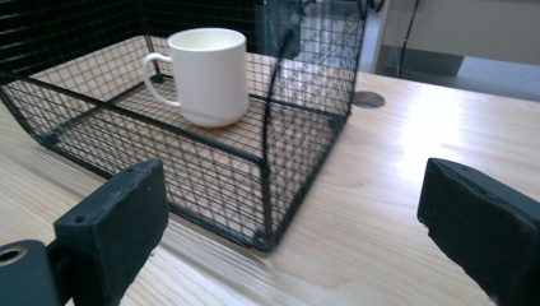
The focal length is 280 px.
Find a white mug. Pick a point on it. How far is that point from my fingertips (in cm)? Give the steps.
Where the fingertips would meet: at (291, 169), depth ≈ 11.2 cm
White mug: at (206, 59), depth ≈ 26.9 cm
Ahead = object depth − fingertip depth = 26.9 − 11.2 = 15.7 cm
Right of the fingertips ≈ -7.0 cm
Down from the fingertips ≈ -9.8 cm
Straight-line distance = √(ahead² + right² + down²) = √(15.7² + (-7.0)² + (-9.8)²) = 19.8 cm
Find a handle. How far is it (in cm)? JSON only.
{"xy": [152, 56], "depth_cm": 28.3}
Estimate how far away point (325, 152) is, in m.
0.285
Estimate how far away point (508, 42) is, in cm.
120.6
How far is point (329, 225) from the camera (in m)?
0.227
